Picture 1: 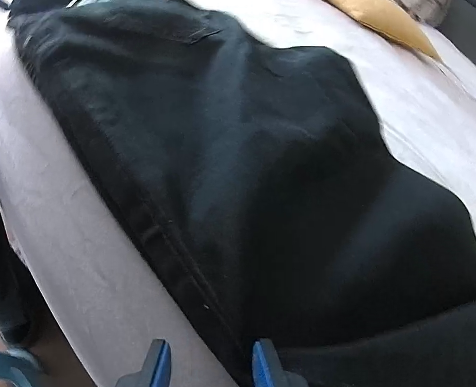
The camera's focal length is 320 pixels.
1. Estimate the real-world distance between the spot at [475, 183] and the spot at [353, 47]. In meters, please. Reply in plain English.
In the real scene, the spot at [475, 183] and the spot at [353, 47] are separated by 0.345 metres, point to point.
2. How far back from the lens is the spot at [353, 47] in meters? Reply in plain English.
From the viewpoint of this photo, the spot at [353, 47] is 0.569 metres away.
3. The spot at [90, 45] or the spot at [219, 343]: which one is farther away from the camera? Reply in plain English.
In terms of distance to the camera, between the spot at [90, 45] and the spot at [219, 343] the larger belongs to the spot at [90, 45].
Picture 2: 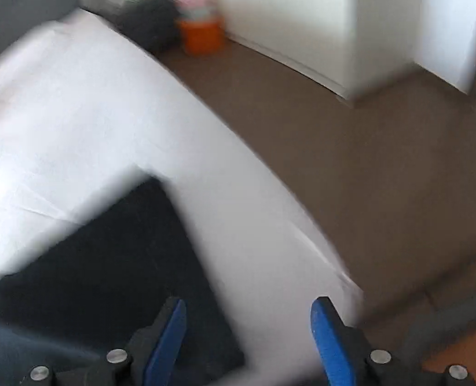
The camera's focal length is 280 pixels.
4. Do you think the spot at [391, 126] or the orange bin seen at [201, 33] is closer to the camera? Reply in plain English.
Looking at the spot at [391, 126] and the orange bin seen at [201, 33], what sits nearer the lens is the spot at [391, 126].
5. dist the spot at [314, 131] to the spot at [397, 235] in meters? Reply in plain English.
The distance from the spot at [314, 131] to the spot at [397, 235] is 0.528 metres.
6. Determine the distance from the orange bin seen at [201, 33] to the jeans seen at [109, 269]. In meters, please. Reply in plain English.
The estimated distance from the jeans seen at [109, 269] to the orange bin seen at [201, 33] is 1.686 metres.
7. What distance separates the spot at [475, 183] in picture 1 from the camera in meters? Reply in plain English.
The spot at [475, 183] in picture 1 lies at roughly 0.391 metres from the camera.
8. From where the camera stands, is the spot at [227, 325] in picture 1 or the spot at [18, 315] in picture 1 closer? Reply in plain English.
Between the spot at [227, 325] in picture 1 and the spot at [18, 315] in picture 1, the lens is nearest to the spot at [227, 325] in picture 1.
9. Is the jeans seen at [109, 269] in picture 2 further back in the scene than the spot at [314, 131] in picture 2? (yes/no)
no
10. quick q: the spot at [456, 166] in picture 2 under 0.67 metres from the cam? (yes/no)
no
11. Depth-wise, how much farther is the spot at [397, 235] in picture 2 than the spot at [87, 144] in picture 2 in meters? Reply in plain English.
The distance from the camera to the spot at [397, 235] in picture 2 minus the distance to the spot at [87, 144] in picture 2 comes out to 0.417 metres.
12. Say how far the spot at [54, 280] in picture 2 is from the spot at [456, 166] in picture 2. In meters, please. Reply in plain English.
The real-world distance between the spot at [54, 280] in picture 2 and the spot at [456, 166] in picture 2 is approximately 1.257 metres.
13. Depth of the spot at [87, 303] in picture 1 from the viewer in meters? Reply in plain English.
The spot at [87, 303] in picture 1 has a depth from the camera of 0.131 metres.
